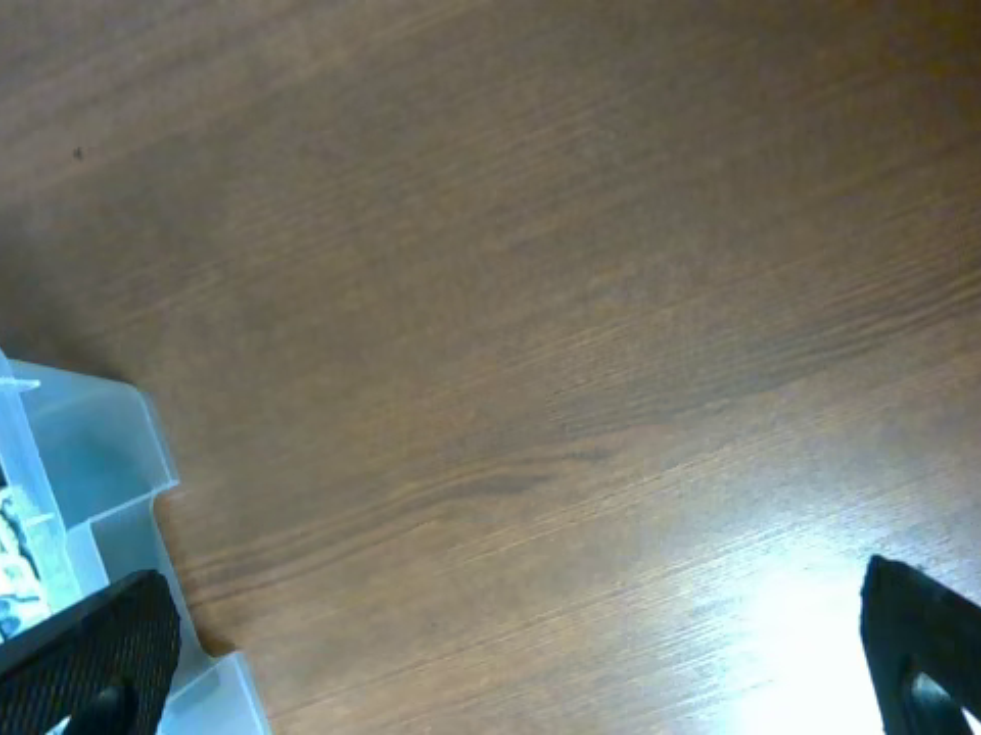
Figure out whether the container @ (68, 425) lies left or right of the hand.
Left.
In the direction the gripper is pointing, how far off is the container?
Approximately 18.1 cm.
